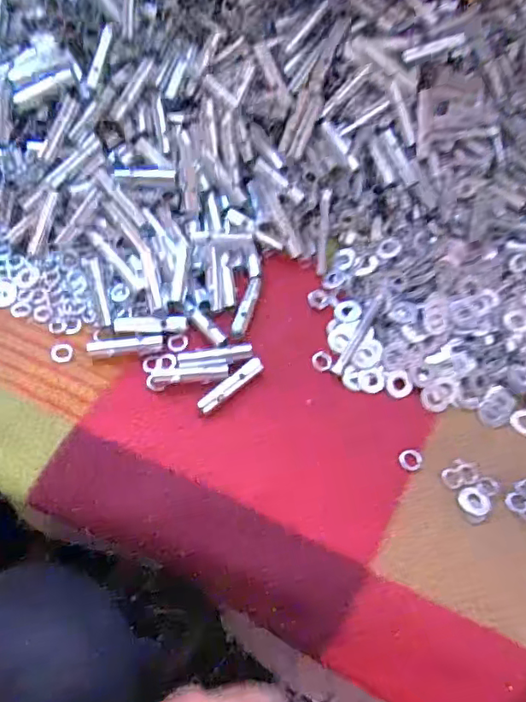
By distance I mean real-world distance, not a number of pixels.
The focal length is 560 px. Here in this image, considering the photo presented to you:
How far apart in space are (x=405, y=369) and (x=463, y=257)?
8.3 centimetres

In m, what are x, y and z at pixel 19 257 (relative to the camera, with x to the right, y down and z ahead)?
(-0.162, -0.062, 0.372)

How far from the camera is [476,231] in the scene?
36.7 cm

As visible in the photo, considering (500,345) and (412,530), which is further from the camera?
(500,345)

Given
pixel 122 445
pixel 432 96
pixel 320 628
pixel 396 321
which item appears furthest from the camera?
pixel 432 96

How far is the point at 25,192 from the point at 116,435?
0.576 ft

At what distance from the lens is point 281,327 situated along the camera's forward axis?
352 mm

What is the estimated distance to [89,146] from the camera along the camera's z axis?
36.9cm

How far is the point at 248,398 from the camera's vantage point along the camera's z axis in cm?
32.7

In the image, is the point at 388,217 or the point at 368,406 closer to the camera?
the point at 368,406

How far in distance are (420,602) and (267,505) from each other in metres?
0.09

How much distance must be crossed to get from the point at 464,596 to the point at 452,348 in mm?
143

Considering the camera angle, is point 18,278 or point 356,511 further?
point 18,278

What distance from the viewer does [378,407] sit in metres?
0.33

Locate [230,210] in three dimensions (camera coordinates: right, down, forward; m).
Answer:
(-0.022, -0.095, 0.378)

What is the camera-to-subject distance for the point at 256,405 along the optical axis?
1.069 feet

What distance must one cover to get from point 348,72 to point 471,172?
0.371 ft

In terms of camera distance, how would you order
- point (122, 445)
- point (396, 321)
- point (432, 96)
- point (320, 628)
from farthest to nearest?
point (432, 96), point (396, 321), point (122, 445), point (320, 628)

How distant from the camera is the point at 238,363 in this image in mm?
330

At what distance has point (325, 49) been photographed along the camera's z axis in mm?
387

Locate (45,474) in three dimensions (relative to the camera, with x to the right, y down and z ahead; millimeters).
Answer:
(-117, 67, 302)

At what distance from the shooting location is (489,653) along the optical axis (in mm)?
274

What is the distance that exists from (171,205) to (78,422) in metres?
0.16
